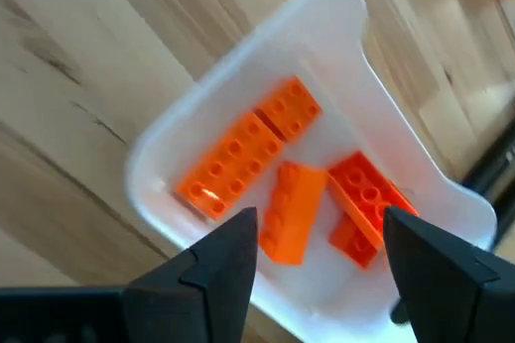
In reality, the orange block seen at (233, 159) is 31 mm wide.
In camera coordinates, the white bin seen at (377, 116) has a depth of 241 mm.
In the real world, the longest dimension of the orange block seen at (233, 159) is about 65 mm.
